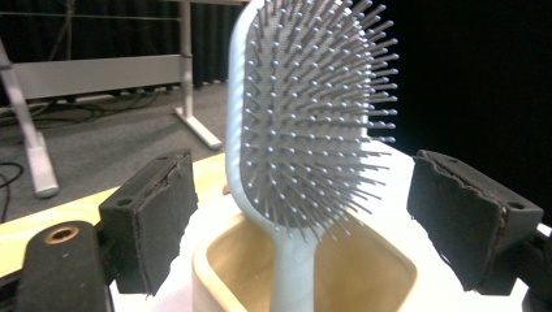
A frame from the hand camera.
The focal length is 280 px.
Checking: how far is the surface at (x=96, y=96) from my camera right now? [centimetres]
Around 185.4 cm.
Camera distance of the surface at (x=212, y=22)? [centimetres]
The camera is 201.9 cm from the surface at (x=212, y=22).
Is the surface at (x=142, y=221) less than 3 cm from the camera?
No
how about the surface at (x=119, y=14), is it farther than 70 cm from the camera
Yes
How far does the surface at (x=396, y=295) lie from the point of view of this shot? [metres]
The camera is 0.132 m from the surface at (x=396, y=295).
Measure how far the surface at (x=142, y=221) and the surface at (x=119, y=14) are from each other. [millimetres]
Approximately 1785 mm.
